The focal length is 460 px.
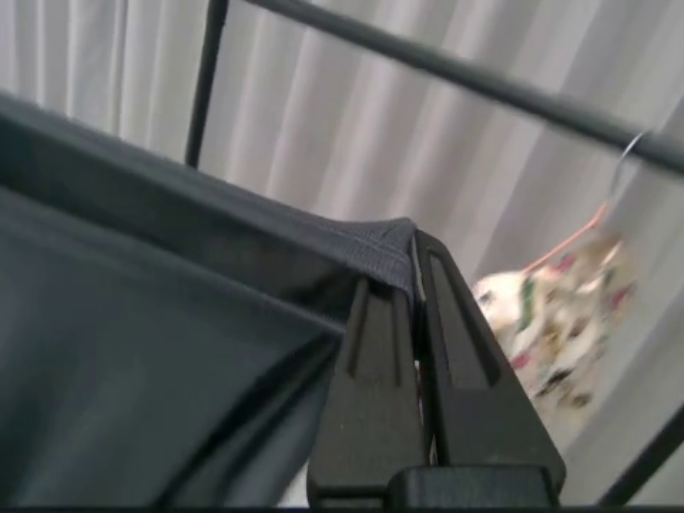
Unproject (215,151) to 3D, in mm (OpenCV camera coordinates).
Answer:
(-416, -348, 1547)

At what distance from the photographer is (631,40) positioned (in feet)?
2.700

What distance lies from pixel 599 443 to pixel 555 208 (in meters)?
0.567

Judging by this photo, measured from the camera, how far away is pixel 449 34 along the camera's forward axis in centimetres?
100.9

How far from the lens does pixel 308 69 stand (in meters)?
1.293

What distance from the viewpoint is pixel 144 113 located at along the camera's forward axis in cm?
162.0

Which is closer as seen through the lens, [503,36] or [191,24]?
[503,36]

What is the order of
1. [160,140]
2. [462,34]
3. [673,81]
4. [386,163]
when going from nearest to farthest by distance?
1. [673,81]
2. [462,34]
3. [386,163]
4. [160,140]

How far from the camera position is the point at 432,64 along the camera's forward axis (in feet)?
1.844

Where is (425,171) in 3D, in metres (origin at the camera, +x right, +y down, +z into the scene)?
(0.215, -0.219, 1.174)

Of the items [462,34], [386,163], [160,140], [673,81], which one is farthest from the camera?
[160,140]

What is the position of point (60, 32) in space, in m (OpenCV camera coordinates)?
(-1.072, -0.858, 1.793)

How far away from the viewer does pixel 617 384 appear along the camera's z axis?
0.996 metres

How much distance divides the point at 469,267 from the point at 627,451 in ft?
1.813

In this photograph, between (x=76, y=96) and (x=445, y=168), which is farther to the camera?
(x=76, y=96)

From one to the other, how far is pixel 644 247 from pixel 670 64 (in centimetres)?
35.4

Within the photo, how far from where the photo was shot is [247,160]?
1.493 m

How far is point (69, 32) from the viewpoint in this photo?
5.788 feet

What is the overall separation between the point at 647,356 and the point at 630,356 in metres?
0.033

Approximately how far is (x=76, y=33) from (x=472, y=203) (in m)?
1.586

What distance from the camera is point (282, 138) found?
4.571 feet

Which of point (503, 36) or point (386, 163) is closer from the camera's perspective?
point (503, 36)

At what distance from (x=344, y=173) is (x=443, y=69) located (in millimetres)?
764
